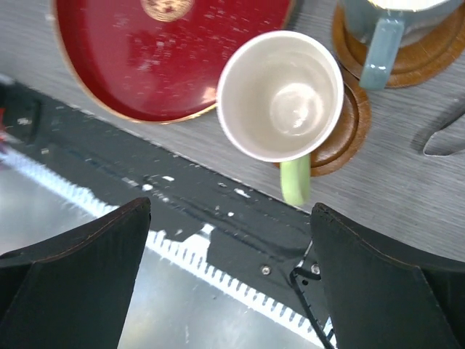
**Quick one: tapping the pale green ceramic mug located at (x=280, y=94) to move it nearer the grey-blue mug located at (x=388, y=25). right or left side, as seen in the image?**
left

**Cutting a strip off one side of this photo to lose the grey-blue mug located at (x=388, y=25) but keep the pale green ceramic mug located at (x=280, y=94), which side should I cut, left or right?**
right

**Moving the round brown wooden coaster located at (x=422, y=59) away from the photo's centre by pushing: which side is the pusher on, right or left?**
left

